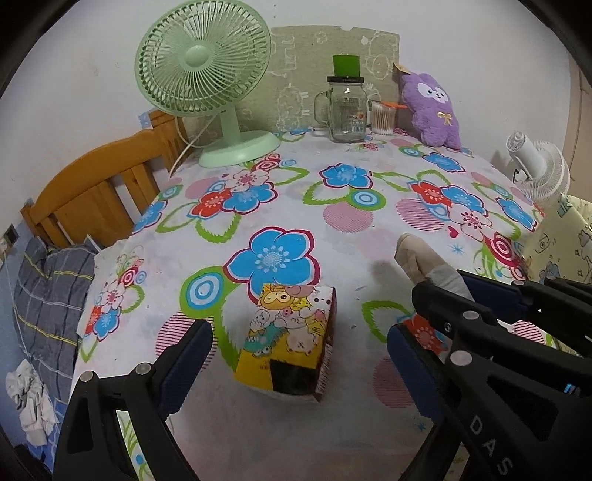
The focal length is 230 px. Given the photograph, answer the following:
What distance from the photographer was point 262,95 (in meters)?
0.428

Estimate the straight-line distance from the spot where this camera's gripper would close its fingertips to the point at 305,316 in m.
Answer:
0.004

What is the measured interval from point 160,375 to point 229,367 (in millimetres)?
79

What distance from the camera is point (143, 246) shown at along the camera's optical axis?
0.237m

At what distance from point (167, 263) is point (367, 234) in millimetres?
206

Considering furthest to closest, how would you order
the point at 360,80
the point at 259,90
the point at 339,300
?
1. the point at 259,90
2. the point at 360,80
3. the point at 339,300

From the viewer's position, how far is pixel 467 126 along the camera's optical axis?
0.477 metres

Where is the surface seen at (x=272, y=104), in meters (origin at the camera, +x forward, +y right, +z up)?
(0.448, -0.062, 0.366)

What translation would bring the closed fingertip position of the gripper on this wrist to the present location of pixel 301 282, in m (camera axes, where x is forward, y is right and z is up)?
(0.051, 0.003, 0.016)

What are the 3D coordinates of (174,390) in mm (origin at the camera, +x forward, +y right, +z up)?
(65, -46, -49)

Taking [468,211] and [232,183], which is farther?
[232,183]

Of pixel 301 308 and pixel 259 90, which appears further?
pixel 259 90

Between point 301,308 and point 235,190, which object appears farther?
point 235,190

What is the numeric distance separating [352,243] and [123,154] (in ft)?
2.028

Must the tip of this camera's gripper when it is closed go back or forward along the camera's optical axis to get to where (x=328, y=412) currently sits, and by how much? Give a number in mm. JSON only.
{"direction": "back", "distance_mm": 19}

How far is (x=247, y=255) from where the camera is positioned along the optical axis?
209 mm

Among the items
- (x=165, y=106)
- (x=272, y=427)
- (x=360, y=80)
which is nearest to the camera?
(x=272, y=427)

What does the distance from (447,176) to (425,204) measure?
118mm

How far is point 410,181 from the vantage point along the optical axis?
283 millimetres

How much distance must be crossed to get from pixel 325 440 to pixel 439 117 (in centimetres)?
56.8

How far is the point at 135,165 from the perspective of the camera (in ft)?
1.511

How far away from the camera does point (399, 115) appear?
456 mm

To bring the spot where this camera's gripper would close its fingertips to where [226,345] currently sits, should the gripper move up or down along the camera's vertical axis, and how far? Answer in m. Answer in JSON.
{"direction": "down", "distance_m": 0.027}

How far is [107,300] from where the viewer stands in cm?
18.1

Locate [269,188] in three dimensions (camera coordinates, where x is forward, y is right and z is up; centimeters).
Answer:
(29.2, -3.9, 9.3)

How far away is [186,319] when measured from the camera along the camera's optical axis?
0.164m

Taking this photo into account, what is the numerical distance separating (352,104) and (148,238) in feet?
1.323
